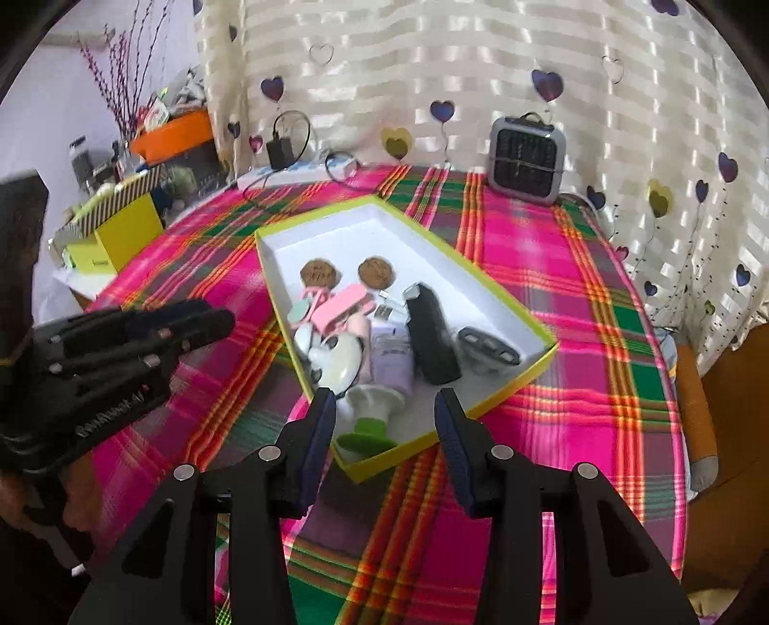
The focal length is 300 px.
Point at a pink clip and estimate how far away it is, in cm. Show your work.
Pixel: (332, 315)
Edges: (315, 326), (368, 293)
Size in the image = √((368 − 315)² + (326 − 293)²) = 62 px
Actual size ≈ 4.6 cm
Distance = focal length × actual size ÷ size in the image = 300 × 4.6 ÷ 62 = 22.3 cm
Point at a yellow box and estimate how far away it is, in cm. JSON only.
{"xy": [316, 224], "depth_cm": 33.3}
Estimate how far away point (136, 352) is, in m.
0.095
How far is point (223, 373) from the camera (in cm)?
21.0
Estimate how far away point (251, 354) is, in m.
0.223
